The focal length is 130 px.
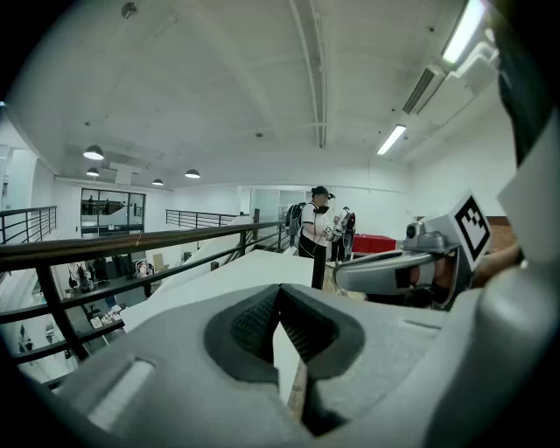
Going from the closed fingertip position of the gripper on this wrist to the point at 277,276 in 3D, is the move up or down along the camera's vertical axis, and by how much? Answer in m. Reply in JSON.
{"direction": "down", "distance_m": 0.305}

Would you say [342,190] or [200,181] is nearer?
[342,190]

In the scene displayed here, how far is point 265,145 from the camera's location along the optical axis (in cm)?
435.9

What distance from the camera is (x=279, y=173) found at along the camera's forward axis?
4.402 m

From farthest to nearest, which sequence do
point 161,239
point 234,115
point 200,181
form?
point 200,181, point 234,115, point 161,239

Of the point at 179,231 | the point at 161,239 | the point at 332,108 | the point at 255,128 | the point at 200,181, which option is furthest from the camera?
the point at 200,181

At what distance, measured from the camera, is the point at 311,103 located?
2.322 m

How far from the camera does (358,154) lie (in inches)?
148.19

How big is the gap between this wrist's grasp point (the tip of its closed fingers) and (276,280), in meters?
0.735

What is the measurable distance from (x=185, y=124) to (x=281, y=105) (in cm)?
276.0

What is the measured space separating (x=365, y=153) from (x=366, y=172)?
68.1cm

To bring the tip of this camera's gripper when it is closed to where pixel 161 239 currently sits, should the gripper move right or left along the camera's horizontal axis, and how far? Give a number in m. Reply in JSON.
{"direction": "left", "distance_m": 0.620}

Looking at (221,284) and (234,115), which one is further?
(234,115)

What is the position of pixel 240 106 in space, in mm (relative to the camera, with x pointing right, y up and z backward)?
(-937, 2741, -2467)

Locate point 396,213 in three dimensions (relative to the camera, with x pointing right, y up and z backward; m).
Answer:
(3.967, 0.301, -3.627)

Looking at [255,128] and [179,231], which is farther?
[255,128]

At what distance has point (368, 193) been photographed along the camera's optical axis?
383.8cm

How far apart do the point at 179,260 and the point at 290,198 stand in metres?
5.975

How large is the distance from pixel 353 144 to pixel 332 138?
32.17 inches

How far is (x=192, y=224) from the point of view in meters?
5.504

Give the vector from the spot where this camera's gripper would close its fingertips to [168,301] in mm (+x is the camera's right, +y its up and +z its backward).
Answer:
(-486, -289, -306)

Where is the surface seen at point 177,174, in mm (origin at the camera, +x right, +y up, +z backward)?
(-4781, 2212, -5065)

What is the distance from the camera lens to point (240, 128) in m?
3.502

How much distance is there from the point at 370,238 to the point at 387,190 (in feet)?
6.582

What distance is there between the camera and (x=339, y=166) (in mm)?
3958

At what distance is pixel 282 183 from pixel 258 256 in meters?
3.663

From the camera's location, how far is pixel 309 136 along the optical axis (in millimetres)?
3662
